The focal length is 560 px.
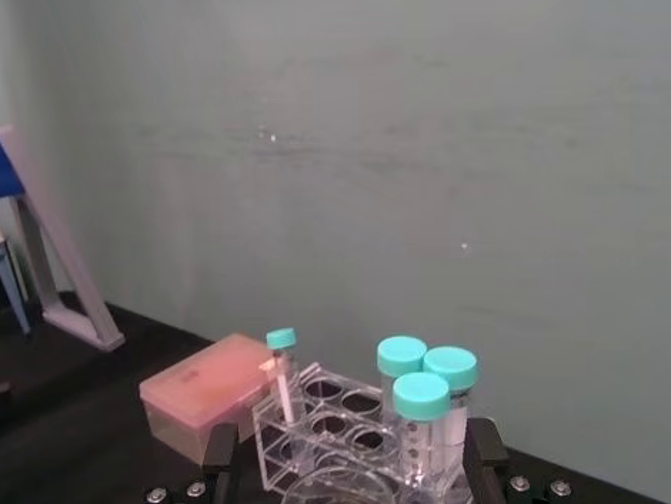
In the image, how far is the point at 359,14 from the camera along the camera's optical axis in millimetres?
716

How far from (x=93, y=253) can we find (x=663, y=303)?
1.205m

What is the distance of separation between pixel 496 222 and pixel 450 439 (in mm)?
396

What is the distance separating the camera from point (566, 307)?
26.89 inches

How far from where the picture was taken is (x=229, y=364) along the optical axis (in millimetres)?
512

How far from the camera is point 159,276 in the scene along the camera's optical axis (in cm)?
120.9

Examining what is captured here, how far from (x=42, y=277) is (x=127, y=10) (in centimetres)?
53.9

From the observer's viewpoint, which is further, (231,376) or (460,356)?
(231,376)

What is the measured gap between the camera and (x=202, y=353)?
1.756 ft

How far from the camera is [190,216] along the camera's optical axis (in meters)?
1.069

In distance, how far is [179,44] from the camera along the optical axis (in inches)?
36.85

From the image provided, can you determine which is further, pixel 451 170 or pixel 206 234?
pixel 206 234

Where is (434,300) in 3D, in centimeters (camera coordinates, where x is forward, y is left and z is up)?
(79.3, -13.7, -6.7)

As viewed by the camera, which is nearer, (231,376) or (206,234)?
(231,376)

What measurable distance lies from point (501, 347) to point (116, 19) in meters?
0.881

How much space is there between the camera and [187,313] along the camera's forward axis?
118.7 cm

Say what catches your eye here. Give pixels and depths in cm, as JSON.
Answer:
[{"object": "pipette stand", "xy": [0, 172], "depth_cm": 59.3}]

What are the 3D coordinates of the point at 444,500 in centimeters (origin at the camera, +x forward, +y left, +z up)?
(34.2, -6.5, -14.9)
